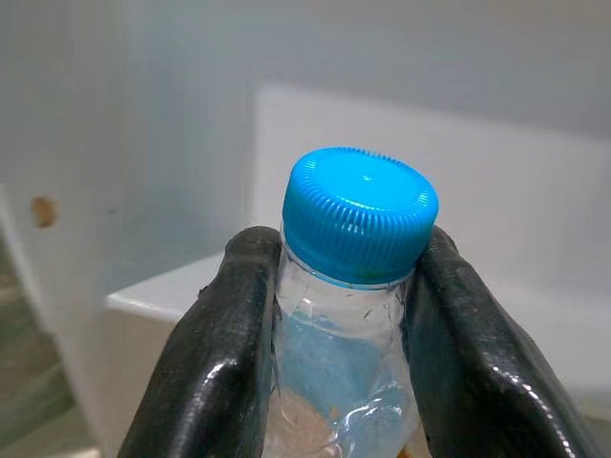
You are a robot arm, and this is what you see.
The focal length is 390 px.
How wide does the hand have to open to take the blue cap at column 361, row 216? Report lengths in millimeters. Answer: 30 millimeters
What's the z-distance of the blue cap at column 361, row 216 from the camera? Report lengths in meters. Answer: 0.068 meters
